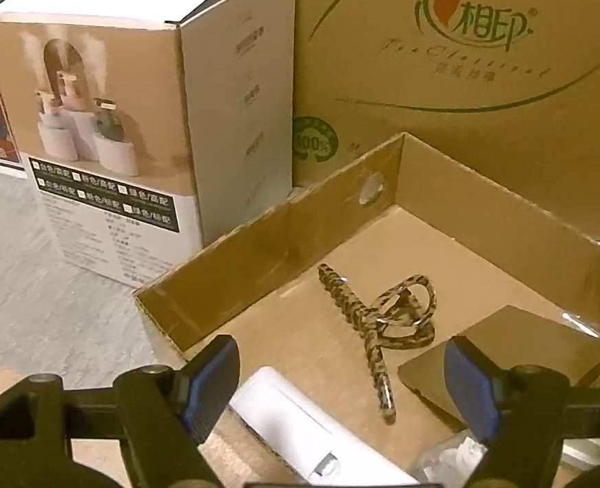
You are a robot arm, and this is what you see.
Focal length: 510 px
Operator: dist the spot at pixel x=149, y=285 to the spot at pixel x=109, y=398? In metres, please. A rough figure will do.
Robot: Looks like 0.15 m.
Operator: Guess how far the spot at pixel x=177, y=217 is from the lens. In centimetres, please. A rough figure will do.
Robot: Approximately 26 cm.
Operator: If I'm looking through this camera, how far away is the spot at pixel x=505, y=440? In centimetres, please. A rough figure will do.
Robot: 7 cm.
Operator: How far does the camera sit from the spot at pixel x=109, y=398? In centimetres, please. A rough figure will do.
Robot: Around 9 cm.
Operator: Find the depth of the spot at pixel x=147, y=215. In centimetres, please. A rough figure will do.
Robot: Its depth is about 27 cm.
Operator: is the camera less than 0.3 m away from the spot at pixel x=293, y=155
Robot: No
